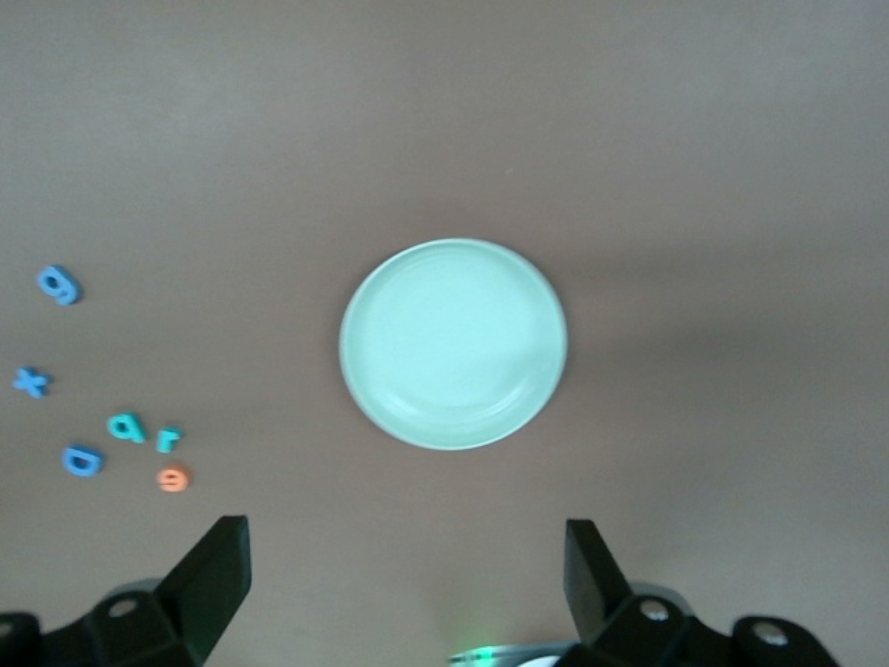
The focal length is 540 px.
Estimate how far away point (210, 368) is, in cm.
50.6
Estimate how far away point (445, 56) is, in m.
0.424
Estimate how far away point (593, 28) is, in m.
0.420
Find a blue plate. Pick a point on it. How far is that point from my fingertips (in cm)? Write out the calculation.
Where the fingertips would meet: at (412, 531), depth: about 16.4 cm
Blue plate: at (454, 334), depth: about 49.5 cm
Forward = object depth - fingertip depth = 49.5 - 16.4 = 33.1 cm
Right of the fingertips: about 1.7 cm
Down from the fingertips: about -6.1 cm
Straight-line distance = sqrt(forward^2 + right^2 + down^2) = sqrt(33.1^2 + 1.7^2 + (-6.1)^2) = 33.7 cm
